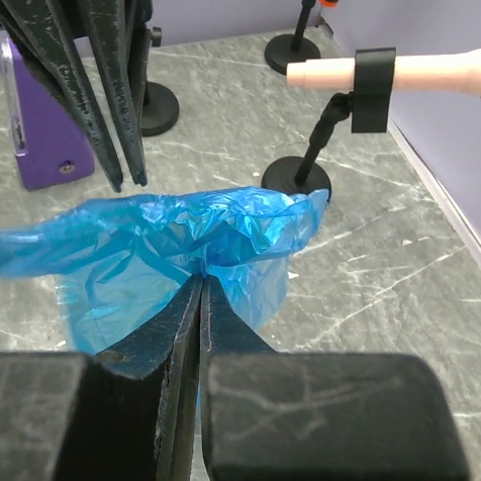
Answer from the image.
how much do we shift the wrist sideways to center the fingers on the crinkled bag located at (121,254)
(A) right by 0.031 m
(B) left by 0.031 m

B

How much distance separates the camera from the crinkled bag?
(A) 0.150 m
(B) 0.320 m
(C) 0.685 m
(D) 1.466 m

A

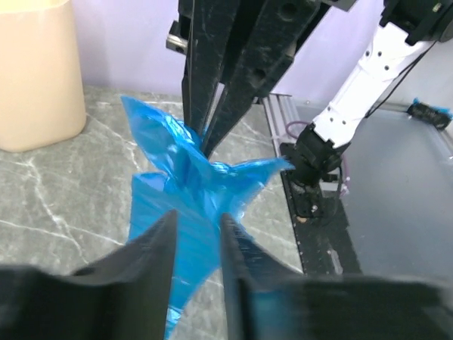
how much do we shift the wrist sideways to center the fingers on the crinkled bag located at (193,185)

Left by 0.004 m

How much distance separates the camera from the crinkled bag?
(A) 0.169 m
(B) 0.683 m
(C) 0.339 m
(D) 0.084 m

A

